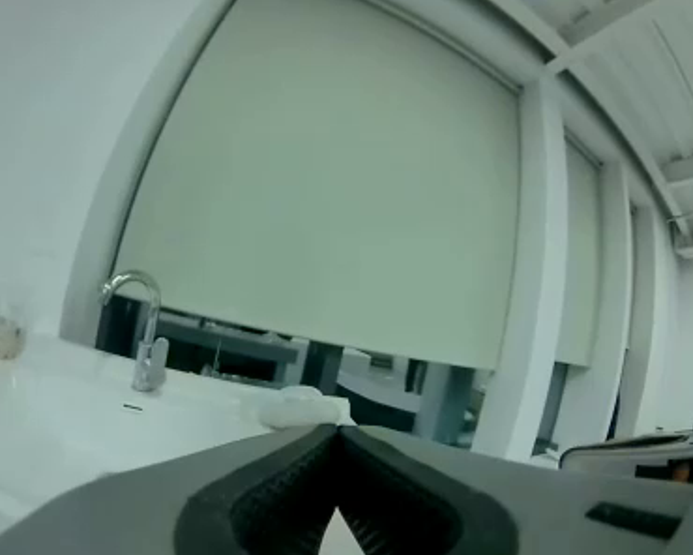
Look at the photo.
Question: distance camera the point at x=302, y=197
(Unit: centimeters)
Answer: 93.4 centimeters, roughly.

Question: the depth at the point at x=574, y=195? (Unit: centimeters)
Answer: Close to 162.9 centimeters.

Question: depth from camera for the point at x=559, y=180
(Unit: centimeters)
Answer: It's about 128.4 centimeters away.

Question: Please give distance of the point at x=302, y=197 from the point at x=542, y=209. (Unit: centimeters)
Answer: The distance is about 115.3 centimeters.

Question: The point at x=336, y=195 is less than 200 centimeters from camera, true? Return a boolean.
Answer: True

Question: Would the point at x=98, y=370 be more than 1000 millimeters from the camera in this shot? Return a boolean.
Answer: False

